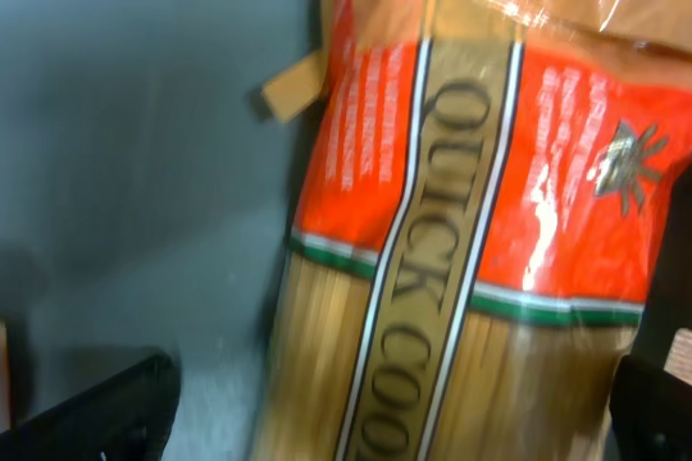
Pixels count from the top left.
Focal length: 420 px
sideways and vertical correction to aim the gripper at the long pasta packet at 514,133?

Correction is 2.2 cm right and 5.7 cm up.

